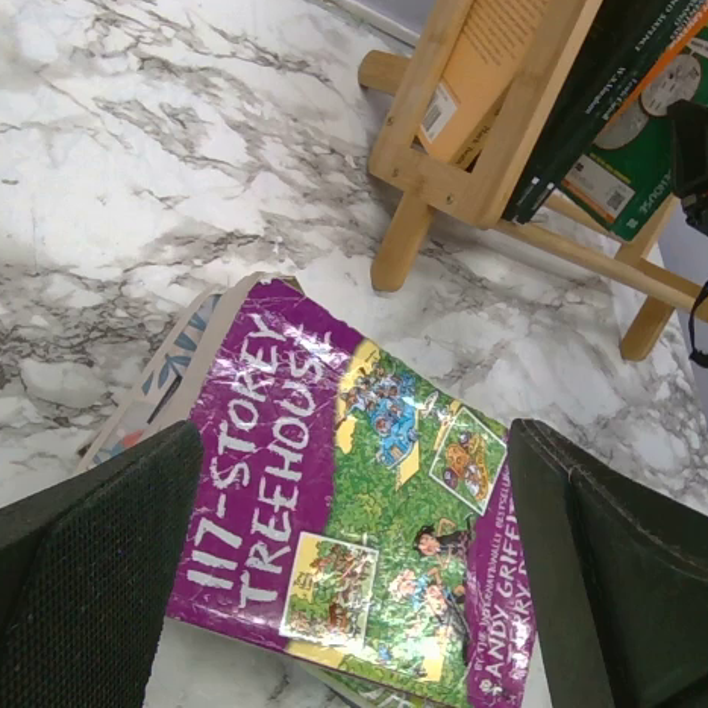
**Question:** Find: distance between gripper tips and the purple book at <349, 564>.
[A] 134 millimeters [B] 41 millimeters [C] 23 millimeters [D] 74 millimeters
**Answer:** [A]

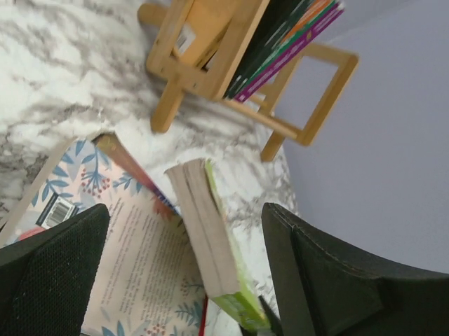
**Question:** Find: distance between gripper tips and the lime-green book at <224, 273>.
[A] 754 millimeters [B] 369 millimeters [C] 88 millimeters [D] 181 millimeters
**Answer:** [C]

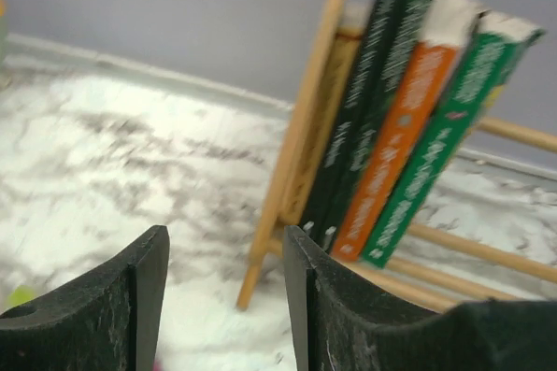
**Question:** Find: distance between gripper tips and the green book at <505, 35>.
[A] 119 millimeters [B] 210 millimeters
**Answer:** [B]

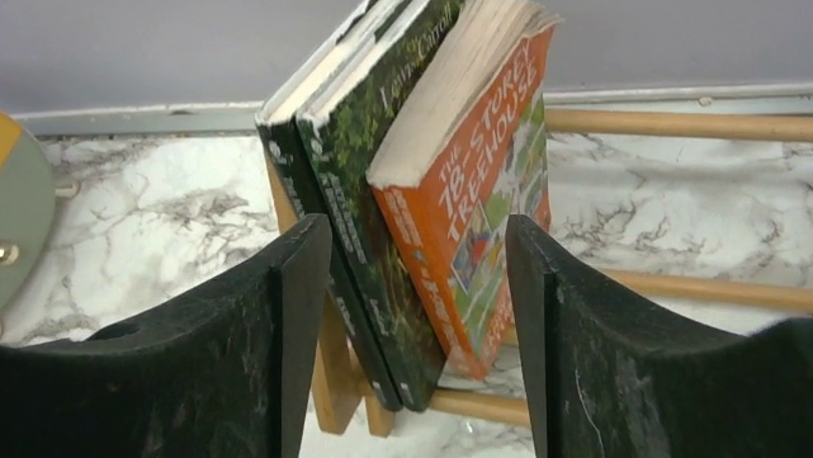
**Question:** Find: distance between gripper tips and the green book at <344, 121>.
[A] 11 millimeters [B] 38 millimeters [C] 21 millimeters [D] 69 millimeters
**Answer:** [D]

